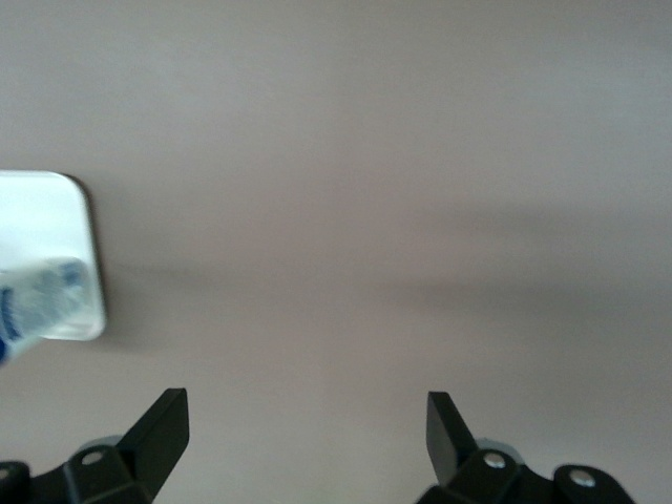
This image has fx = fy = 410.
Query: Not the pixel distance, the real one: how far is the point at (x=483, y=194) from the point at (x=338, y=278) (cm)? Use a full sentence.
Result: The real-world distance between the point at (x=483, y=194) and the point at (x=338, y=278) is approximately 19.3 cm.
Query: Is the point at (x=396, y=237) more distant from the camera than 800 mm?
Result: no
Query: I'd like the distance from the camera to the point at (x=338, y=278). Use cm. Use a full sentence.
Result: In this image, the depth of the point at (x=338, y=278) is roughly 49.5 cm.
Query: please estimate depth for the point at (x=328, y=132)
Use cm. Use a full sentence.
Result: The point at (x=328, y=132) has a depth from the camera of 44.6 cm.
